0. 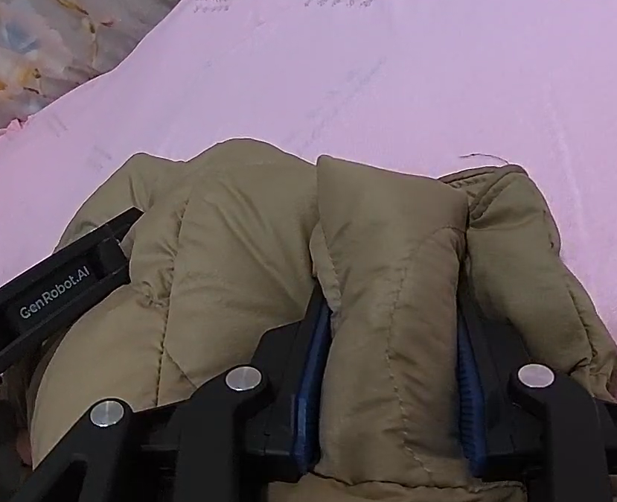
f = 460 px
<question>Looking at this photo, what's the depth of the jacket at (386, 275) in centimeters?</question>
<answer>9.8 cm</answer>
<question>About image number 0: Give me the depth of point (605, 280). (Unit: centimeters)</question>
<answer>11.8 cm</answer>
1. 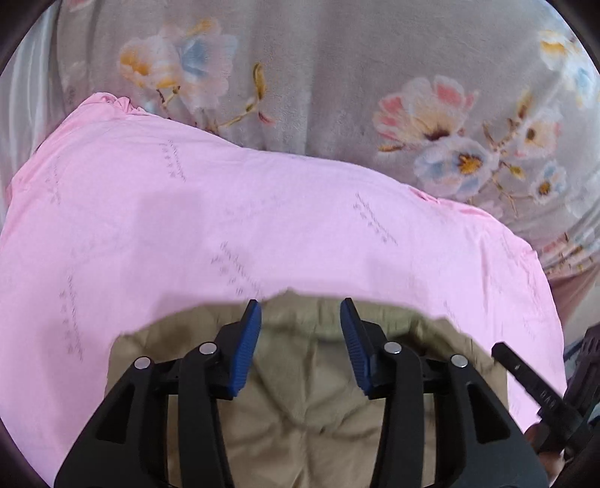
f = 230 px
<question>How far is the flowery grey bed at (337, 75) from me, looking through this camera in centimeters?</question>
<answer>30.2 cm</answer>
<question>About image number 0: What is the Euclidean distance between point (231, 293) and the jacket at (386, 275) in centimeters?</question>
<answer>4.6 cm</answer>
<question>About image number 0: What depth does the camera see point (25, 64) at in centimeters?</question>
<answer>68.6 cm</answer>
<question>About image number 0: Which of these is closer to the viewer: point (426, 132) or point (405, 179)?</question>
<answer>Point (405, 179)</answer>
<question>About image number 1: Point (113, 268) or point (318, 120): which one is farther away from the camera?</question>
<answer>Point (318, 120)</answer>
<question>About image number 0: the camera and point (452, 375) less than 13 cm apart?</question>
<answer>Yep</answer>
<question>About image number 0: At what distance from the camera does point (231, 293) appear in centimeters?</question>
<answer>12.5 cm</answer>
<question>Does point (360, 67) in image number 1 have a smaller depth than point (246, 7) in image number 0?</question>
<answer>Yep</answer>
